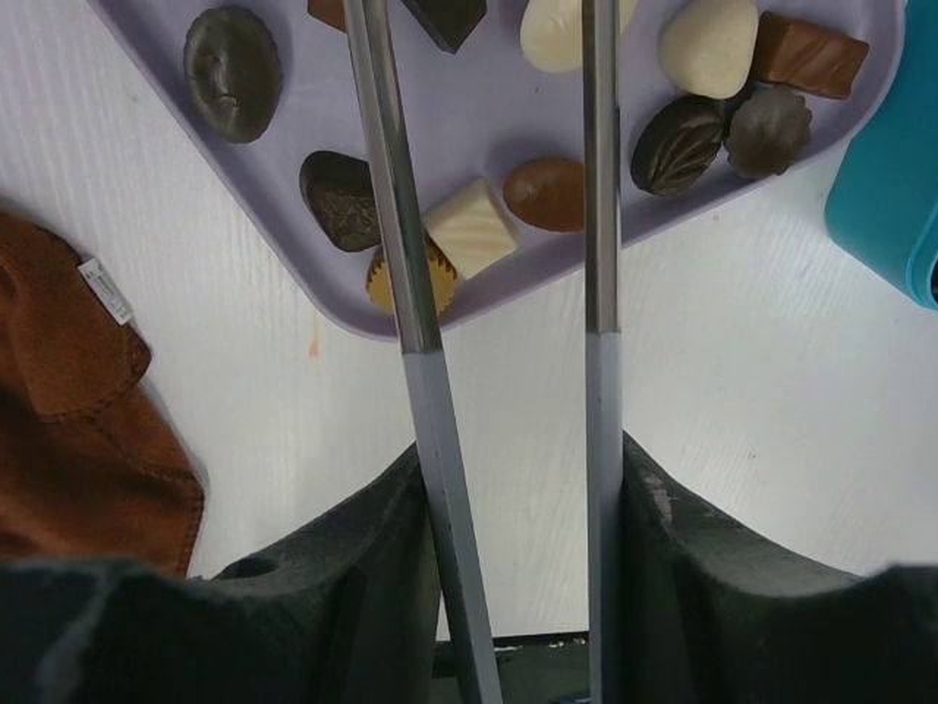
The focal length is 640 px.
- Determine the axial distance between the fingertips and the lilac tray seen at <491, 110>. Round it. Reply in plain English.
- The forward offset of the lilac tray from the gripper's fingertips along the tool axis is 11 centimetres.
- How far am I from the reddish-brown cloth seen at <47, 475>, measured at the fingertips? Round it. Reply in plain English.
- The separation between the fingertips and the reddish-brown cloth seen at <47, 475> measures 20 centimetres.
- Is the chocolate seen at <233, 69> right of the gripper or left of it? Reply in plain English.
- Relative to my fingers, the chocolate seen at <233, 69> is on my left.
- Is the white tag beyond where the jaws end up after a 4 centimetres advance along their pointing direction? (yes/no)
- Yes.
- Which side of the fingers is the lilac tray on, and how far over? Round it. Reply in plain English.
- To line the gripper up with the lilac tray, it needs to move 1 centimetre to the left.
- Figure out whether the white tag lies left or right of the hand. Reply in plain English.
- With the gripper as reference, the white tag sits to the left.
- What's the approach distance from the fingertips to the chocolate seen at <233, 69>? Round it. Reply in plain English.
- The remaining forward travel before the fingers are even with the chocolate seen at <233, 69> is 9 centimetres.
